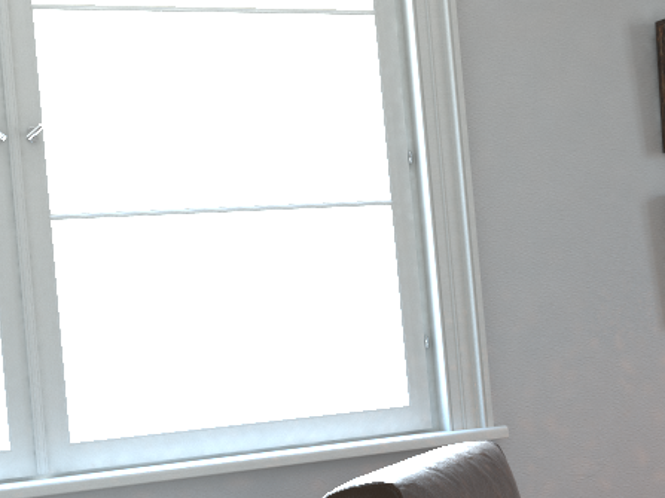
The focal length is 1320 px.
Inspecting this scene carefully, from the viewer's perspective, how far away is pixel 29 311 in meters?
3.48

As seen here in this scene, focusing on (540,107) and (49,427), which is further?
(540,107)

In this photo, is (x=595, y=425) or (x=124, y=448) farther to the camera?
(x=595, y=425)

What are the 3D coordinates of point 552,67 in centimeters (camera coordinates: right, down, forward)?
(68, -56, 405)

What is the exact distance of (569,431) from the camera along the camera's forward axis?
3.95m

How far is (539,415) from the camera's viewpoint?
392 cm

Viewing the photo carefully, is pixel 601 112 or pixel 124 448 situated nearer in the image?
pixel 124 448

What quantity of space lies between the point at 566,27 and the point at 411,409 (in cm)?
128

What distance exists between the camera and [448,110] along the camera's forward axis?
3.89 m

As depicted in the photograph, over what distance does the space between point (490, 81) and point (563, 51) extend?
0.91 feet

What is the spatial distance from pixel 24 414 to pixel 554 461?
155 centimetres

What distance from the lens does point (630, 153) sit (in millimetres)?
4115

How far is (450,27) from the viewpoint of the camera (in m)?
3.90

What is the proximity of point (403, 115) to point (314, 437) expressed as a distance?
98cm

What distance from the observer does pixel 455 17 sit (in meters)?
3.91

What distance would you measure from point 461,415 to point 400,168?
746mm

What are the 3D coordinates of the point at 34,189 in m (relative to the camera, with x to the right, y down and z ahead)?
(-0.78, -0.15, 3.53)

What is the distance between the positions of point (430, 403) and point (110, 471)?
964 mm

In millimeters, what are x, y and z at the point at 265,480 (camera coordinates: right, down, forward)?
(-184, 639, 3617)

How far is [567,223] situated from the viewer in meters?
4.02

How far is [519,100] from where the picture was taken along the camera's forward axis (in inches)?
158
